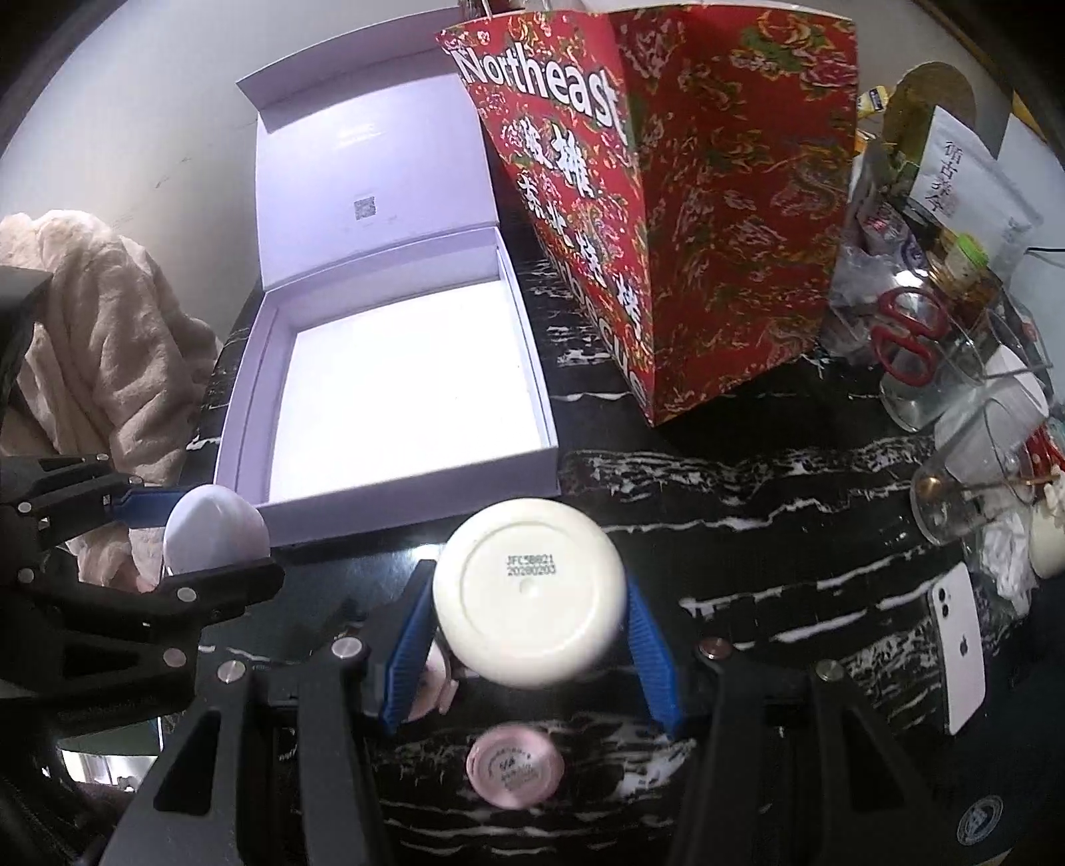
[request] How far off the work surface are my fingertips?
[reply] about 10.7 cm
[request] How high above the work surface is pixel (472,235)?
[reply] about 5.5 cm
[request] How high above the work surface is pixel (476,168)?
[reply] about 10.2 cm
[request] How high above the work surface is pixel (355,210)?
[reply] about 9.3 cm
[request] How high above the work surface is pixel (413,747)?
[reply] about 0.0 cm
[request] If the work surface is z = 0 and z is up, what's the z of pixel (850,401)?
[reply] about 0.0 cm
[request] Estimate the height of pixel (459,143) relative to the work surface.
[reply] about 12.3 cm
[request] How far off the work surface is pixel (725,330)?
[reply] about 6.2 cm
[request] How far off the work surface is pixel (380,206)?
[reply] about 9.0 cm
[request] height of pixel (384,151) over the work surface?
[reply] about 13.0 cm
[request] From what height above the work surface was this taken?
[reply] about 23.9 cm
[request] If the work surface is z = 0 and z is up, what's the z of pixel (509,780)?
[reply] about 2.3 cm
